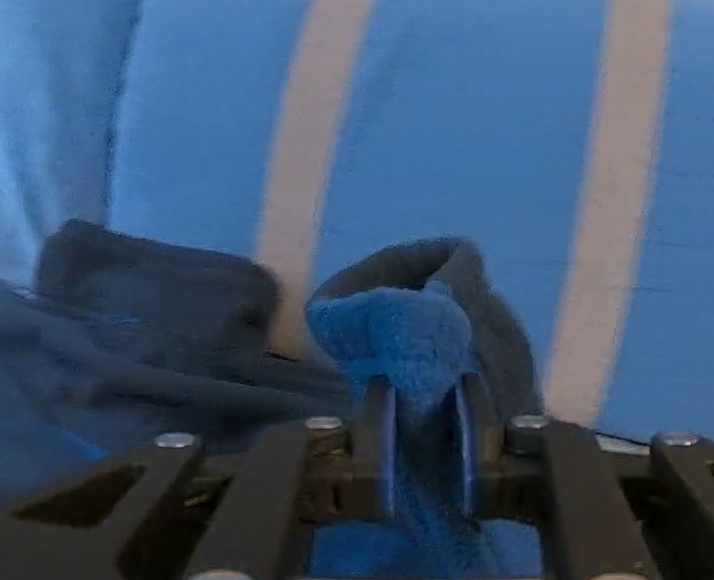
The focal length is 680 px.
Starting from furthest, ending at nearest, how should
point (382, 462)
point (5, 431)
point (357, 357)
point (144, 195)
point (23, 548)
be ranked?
point (144, 195), point (5, 431), point (357, 357), point (382, 462), point (23, 548)

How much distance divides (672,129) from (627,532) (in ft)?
1.301

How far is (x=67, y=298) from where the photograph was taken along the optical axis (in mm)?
452

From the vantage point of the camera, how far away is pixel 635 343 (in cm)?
43.1

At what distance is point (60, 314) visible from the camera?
444 millimetres

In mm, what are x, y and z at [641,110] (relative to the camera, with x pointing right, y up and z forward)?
(183, 115, 401)

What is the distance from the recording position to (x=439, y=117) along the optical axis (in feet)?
1.376

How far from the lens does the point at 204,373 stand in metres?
0.396

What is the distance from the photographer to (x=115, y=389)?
1.293 ft

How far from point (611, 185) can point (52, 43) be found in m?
0.435

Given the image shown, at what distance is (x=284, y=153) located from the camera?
43.1 cm

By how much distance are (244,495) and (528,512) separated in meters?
0.041

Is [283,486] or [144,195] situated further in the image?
[144,195]

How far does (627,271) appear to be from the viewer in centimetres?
42.1

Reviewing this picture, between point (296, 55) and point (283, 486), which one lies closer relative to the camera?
point (283, 486)

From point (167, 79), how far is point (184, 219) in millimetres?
98

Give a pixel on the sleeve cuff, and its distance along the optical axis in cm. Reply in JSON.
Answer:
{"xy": [394, 332], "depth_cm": 12.5}

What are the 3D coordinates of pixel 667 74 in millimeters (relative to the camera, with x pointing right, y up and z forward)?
(202, 139, 395)
